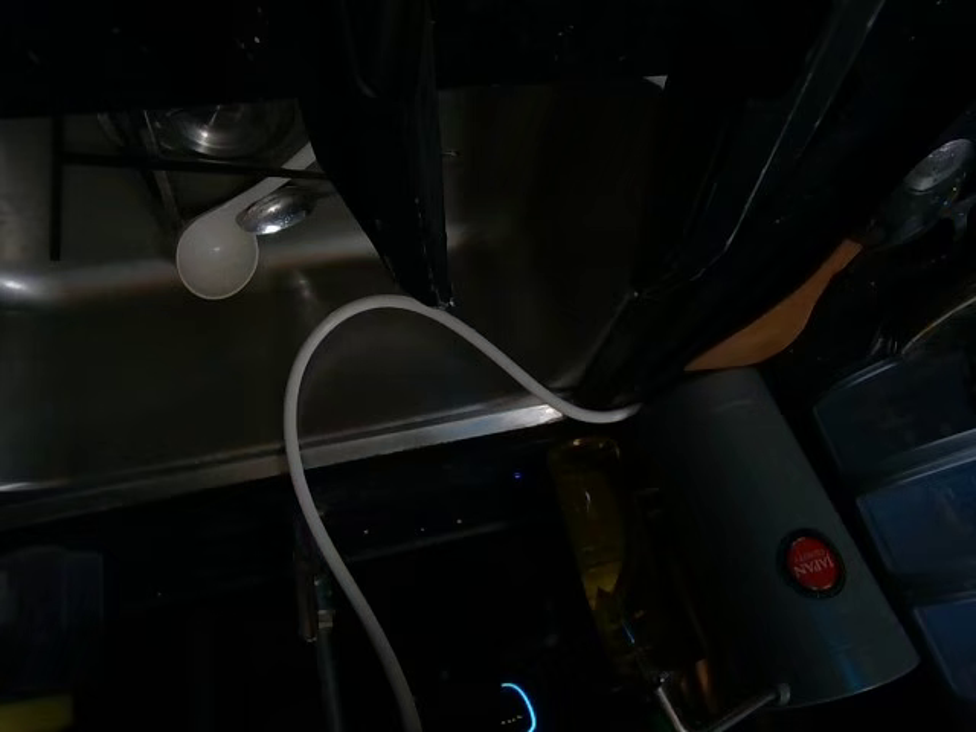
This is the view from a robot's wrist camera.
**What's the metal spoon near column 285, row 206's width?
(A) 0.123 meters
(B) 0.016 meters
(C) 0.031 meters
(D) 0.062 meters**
(C)

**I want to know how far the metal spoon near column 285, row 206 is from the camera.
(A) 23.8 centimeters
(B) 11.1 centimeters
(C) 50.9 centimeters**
(C)

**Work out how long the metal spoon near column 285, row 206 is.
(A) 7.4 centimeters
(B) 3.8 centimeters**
(A)

